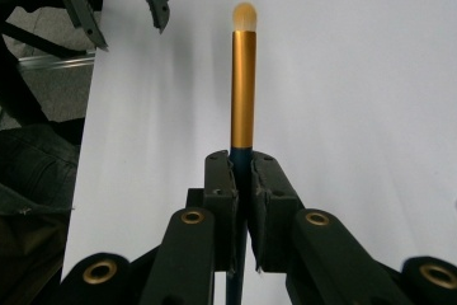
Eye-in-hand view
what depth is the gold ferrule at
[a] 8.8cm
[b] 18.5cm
[a]
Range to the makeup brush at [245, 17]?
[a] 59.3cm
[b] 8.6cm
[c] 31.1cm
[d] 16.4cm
[b]
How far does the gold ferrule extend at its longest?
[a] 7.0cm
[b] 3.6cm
[b]
